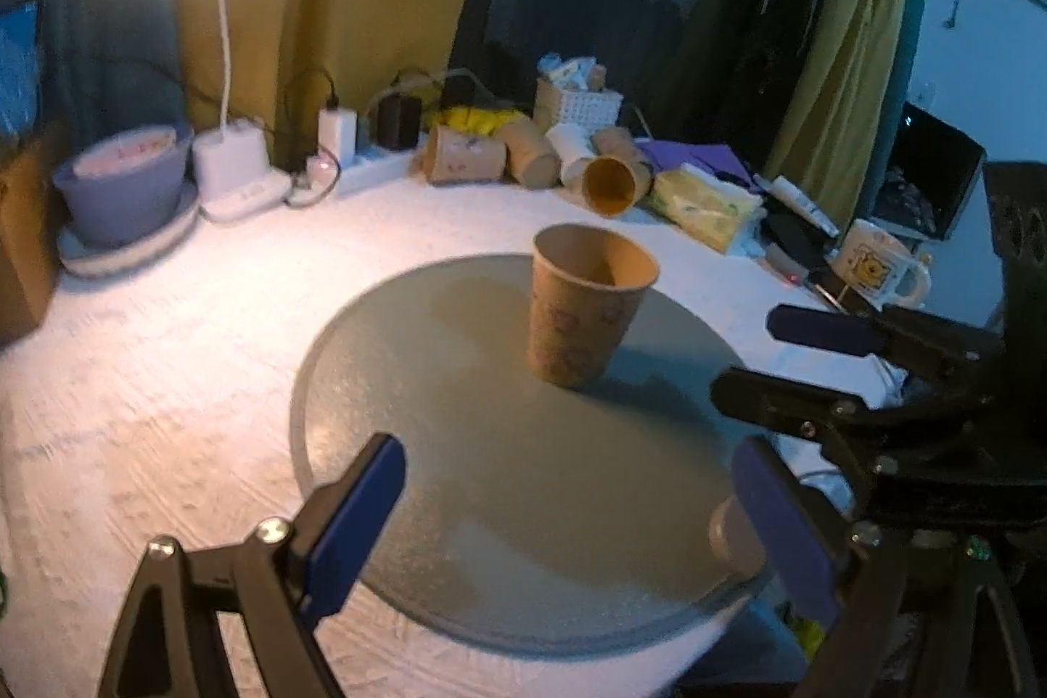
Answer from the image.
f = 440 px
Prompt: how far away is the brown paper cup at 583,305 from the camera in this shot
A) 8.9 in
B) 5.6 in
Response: A) 8.9 in

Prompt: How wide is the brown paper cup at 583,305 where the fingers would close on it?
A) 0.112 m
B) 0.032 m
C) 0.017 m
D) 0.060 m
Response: D) 0.060 m

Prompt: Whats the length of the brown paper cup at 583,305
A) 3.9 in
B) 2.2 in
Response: A) 3.9 in

